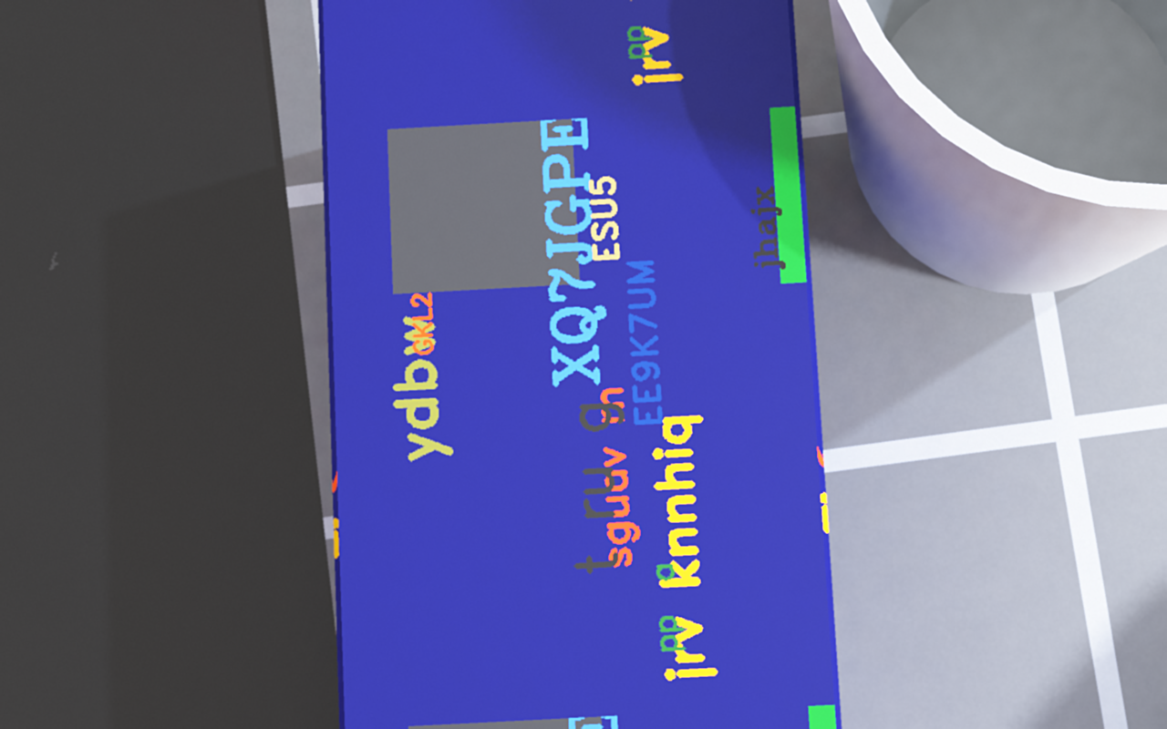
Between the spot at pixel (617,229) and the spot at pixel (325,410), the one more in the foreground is the spot at pixel (617,229).
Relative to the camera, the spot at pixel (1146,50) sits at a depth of 15.5 in.
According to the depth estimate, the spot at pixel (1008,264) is 14.0 in from the camera.
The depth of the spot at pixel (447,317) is 12.4 in.
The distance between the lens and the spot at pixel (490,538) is 12.2 in.
